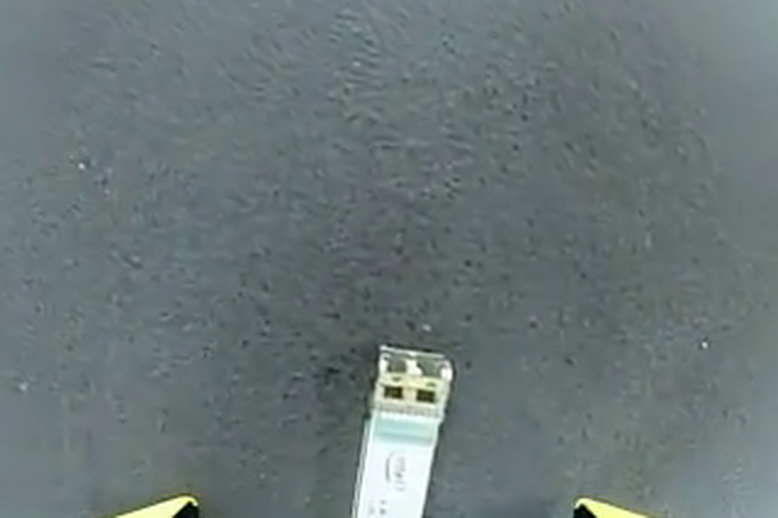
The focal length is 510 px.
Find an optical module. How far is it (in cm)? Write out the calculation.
Location: (397, 473)
Opposite edges: (359, 468), (428, 481)
Size in pixels = sqrt((428 - 359)**2 + (481 - 468)**2) = 70 px
True size ~ 1.4 cm
Depth = focal length * true size / size in pixels = 510 * 1.4 / 70 = 10.2 cm
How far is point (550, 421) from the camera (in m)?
0.108
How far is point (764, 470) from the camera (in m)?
0.116
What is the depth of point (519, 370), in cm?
10.6
